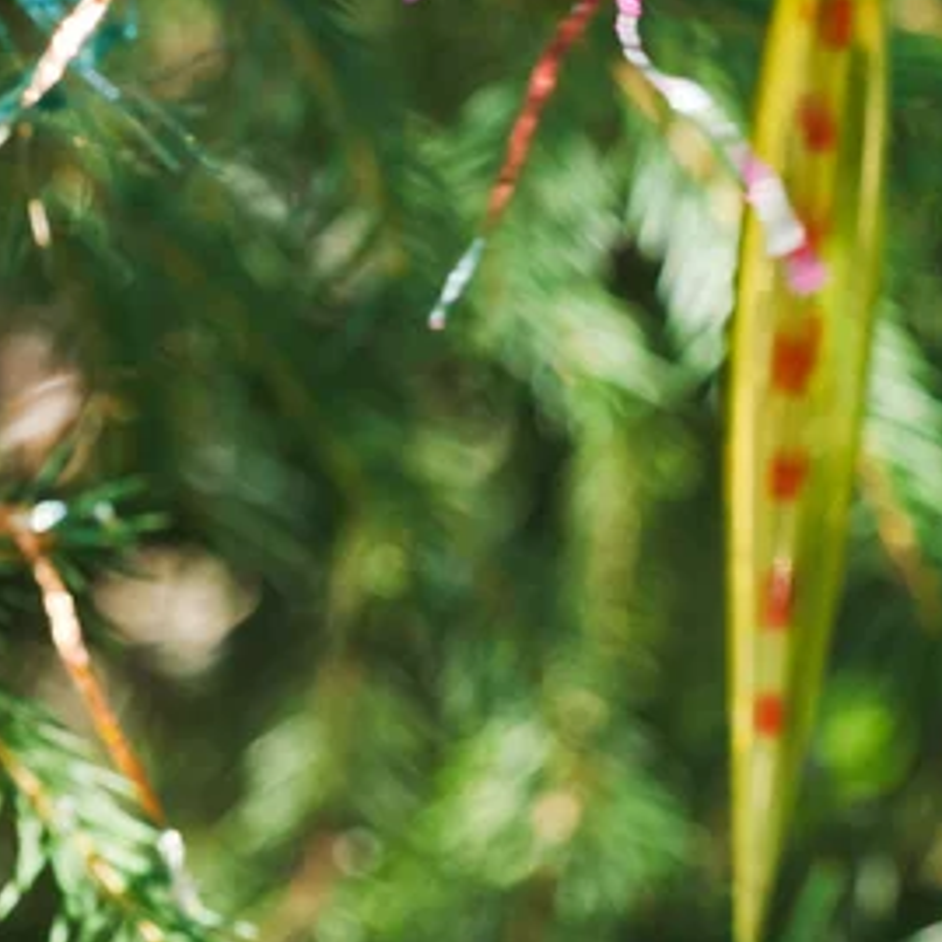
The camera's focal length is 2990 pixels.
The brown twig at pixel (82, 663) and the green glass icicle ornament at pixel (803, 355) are 9.7 cm apart.
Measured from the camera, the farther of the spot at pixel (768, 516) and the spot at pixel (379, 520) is the spot at pixel (379, 520).
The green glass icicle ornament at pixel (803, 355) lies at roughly 34.5 cm from the camera.
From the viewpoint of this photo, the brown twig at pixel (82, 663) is 36.3 cm away.
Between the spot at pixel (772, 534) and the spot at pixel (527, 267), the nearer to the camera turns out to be the spot at pixel (772, 534).
